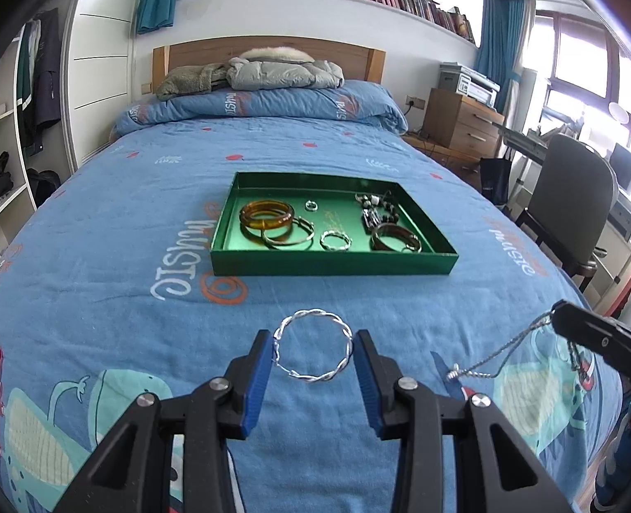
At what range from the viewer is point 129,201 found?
369 mm

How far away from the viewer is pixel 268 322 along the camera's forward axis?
0.737ft

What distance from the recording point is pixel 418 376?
0.194 metres

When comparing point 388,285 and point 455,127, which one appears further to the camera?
point 455,127

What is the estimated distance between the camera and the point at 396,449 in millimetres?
145

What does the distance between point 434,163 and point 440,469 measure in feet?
3.238

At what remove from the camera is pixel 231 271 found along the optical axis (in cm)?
25.8

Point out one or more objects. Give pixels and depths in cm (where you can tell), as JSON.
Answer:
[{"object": "brown bracelet", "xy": [396, 239]}, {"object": "blue bed", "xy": [112, 247], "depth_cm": 27.2}, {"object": "green tray", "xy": [334, 266], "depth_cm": 27.3}, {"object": "twisted silver bracelet", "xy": [313, 345]}, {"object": "silver chain", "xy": [499, 358]}, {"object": "amber bangle", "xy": [267, 214]}]

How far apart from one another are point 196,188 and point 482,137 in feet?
6.316

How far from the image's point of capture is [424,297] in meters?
0.270

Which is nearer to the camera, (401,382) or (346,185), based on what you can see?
(401,382)

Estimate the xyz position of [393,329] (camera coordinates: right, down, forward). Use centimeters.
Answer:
(7.6, 7.1, 23.1)

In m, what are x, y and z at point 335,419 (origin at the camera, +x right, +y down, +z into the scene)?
(0.015, 0.124, 0.164)

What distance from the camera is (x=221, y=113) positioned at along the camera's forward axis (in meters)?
1.018

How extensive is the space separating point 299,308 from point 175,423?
18.4 cm

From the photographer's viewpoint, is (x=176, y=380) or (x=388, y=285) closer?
(x=176, y=380)

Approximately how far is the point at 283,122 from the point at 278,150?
45.0 centimetres

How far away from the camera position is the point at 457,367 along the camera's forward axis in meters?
0.202
